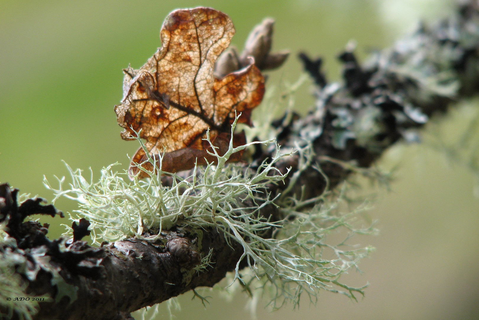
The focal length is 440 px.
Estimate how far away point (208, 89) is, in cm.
9.2
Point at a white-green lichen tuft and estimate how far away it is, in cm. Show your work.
Location: (231, 217)
Edge pixels: (46, 181), (367, 253)
Size in pixels = sqrt((367 - 46)^2 + (253 - 181)^2) = 329 px
Actual size: about 6.6 cm
Depth = focal length * actual size / size in pixels = 440 * 6.6 / 329 = 8.8 cm
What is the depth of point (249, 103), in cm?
9.6
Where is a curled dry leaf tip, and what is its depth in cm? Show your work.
Location: (188, 92)
Edge pixels: (142, 177), (223, 13)
Size in pixels = sqrt((223 - 142)^2 + (177 - 13)^2) = 183 px
Actual size: about 3.7 cm
Depth = focal length * actual size / size in pixels = 440 * 3.7 / 183 = 8.9 cm
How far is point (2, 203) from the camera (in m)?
0.07
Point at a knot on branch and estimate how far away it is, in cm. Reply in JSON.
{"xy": [183, 252], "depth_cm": 7.6}
